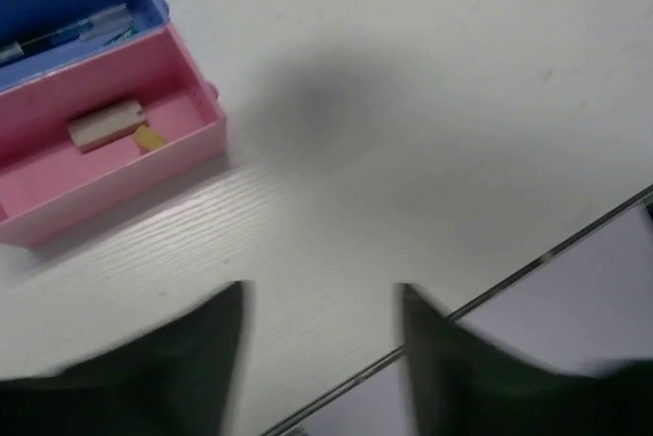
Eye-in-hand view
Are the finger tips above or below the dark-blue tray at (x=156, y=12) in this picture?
Below.
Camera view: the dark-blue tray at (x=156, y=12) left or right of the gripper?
left
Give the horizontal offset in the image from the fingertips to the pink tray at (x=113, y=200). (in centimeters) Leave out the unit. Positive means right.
-16.2
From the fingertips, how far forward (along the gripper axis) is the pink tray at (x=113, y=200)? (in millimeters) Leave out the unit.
146
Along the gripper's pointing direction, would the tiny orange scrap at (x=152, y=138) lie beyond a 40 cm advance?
No.
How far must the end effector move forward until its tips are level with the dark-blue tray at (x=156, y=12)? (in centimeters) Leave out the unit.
22.6
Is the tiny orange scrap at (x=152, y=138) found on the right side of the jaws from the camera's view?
No.
